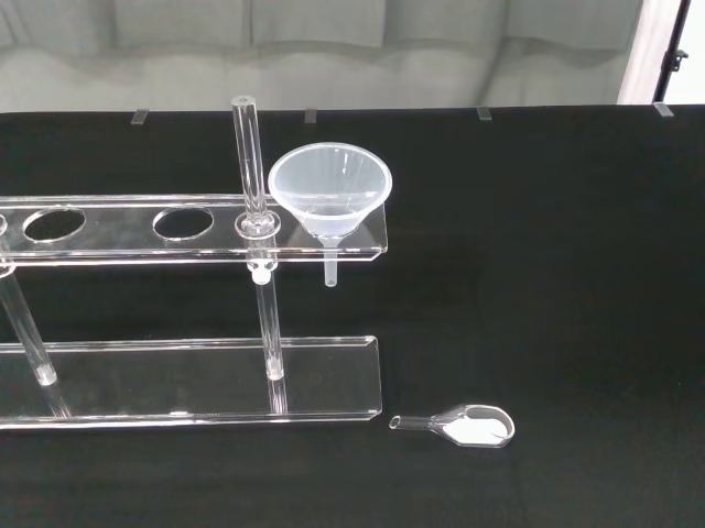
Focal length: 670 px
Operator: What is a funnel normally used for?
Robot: Pouring substances into narrow openings
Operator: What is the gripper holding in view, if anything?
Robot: Nothing visible
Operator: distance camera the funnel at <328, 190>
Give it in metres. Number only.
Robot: 0.521
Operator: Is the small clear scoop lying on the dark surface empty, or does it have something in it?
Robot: It has white material in it
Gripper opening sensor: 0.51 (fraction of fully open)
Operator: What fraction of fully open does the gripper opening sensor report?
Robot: 0.51
